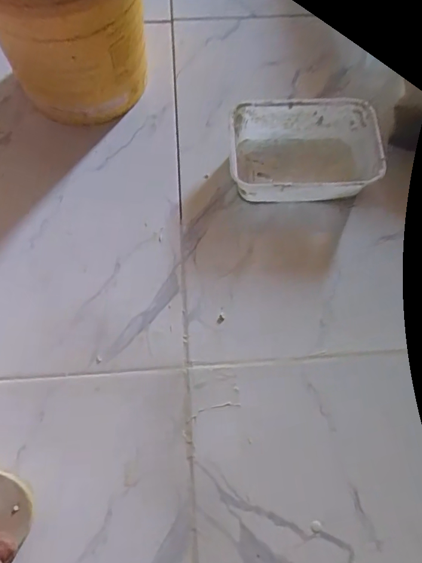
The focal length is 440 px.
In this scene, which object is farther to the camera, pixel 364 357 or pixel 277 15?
pixel 277 15

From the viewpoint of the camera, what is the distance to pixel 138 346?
1.562ft

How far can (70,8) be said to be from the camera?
40.3 cm

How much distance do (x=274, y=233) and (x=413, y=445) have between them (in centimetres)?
26.3

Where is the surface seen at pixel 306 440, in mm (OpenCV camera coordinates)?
(95, 158, 440)

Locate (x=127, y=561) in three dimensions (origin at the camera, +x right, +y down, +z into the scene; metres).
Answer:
(-0.077, 0.255, 0.404)

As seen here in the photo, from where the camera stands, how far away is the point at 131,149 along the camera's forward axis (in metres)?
0.58

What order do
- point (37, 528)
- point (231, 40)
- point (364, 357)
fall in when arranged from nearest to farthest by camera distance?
point (37, 528), point (364, 357), point (231, 40)

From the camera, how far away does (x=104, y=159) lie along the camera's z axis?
56.6 centimetres

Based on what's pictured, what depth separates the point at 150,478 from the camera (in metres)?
0.43

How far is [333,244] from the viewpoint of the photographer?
517 millimetres

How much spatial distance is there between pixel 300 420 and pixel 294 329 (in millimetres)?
95

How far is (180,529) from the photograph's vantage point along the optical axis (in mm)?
413

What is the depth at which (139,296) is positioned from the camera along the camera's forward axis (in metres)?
0.50

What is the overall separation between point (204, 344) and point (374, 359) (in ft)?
0.59

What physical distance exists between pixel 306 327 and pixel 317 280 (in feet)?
0.19

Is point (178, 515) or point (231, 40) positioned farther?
point (231, 40)

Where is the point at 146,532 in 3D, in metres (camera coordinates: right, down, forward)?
(-0.060, 0.234, 0.412)

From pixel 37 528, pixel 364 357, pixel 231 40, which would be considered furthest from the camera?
pixel 231 40

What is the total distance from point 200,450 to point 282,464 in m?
0.08

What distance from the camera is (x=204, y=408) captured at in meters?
0.45

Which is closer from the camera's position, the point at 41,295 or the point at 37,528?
the point at 37,528

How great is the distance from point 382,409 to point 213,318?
0.639 ft
